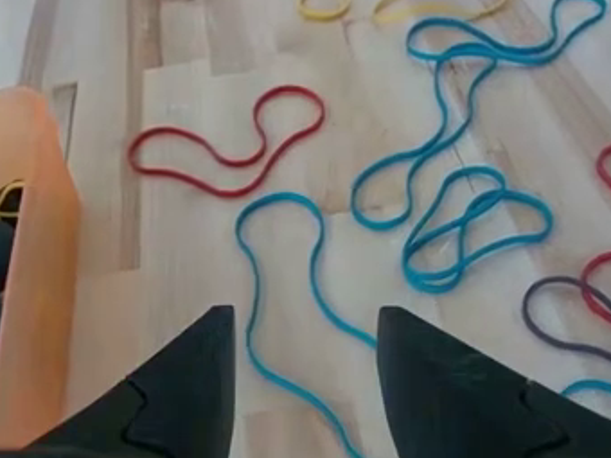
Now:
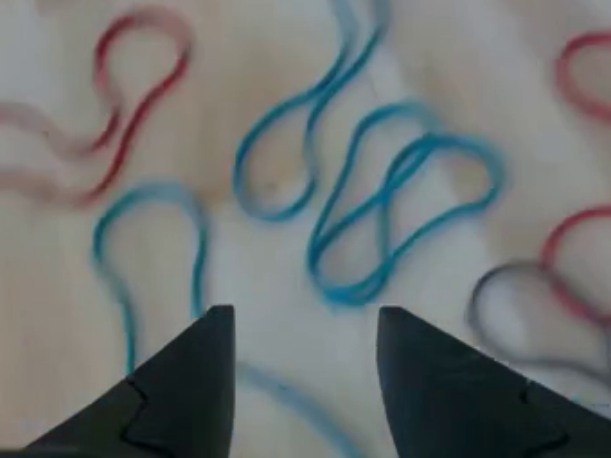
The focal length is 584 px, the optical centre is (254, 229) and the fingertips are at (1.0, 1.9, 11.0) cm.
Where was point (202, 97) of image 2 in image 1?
[331, 145]
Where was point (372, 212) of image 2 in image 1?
[454, 231]
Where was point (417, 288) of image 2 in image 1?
[482, 285]
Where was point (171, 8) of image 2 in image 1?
[313, 89]
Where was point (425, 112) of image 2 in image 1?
[498, 175]
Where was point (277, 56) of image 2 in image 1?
[390, 127]
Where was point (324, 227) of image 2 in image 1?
[416, 236]
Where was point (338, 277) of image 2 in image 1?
[425, 269]
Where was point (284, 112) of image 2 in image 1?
[393, 161]
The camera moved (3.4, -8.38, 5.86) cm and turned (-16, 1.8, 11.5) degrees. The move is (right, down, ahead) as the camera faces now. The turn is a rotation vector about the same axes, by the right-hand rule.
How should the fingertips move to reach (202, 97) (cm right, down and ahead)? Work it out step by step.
In image 1: (331, 145)
Lens distortion: small
Corrected for the turn = (331, 145) rotated by (16, -1.8, -11.5) degrees = (281, -45)
Parallax in y = -45 − 97 = -142 px
Pixels from centre = -45 − 229 = -274 px
Depth = (focal length × move down − pixels from centre × move ahead) ÷ parallax = (584 × (-8.38) − (-274) × 5.86) ÷ (-142) = (-4893.92 − (-1605.64)) ÷ (-142) = -3288.28 ÷ (-142) = 23.2 cm
Right of the camera = (x − centre x) × depth ÷ focal length = (202 − 254) × 23.2 ÷ 584 = -2.1 cm
Down from the camera = (y − centre y) × depth ÷ focal length = (97 − 229) × 23.2 ÷ 584 = -5.2 cm
From the fingertips = (right, down, depth) − fingertips = (-2.1, -5.2, 23.2) − (1.0, 1.9, 11.0) = (-3.1, -7.1, 12.2) cm
Is that point where the fingertips would close? no
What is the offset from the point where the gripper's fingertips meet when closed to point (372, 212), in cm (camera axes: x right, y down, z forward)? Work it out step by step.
In image 1: (454, 231)
Lens distortion: small
Corrected for the turn = (454, 231) rotated by (16, -1.8, -11.5) degrees = (422, 25)
Parallax in y = 25 − 212 = -187 px
Pixels from centre = 25 − 229 = -204 px
Depth = (focal length × move down − pixels from centre × move ahead) ÷ parallax = (584 × (-8.38) − (-204) × 5.86) ÷ (-187) = (-4893.92 − (-1195.44)) ÷ (-187) = -3698.48 ÷ (-187) = 19.8 cm
Right of the camera = (x − centre x) × depth ÷ focal length = (372 − 254) × 19.8 ÷ 584 = 4.0 cm
Down from the camera = (y − centre y) × depth ÷ focal length = (212 − 229) × 19.8 ÷ 584 = -0.6 cm
From the fingertips = (right, down, depth) − fingertips = (4.0, -0.6, 19.8) − (1.0, 1.9, 11.0) = (3.0, -2.5, 8.8) cm
Is that point where the fingertips would close? no
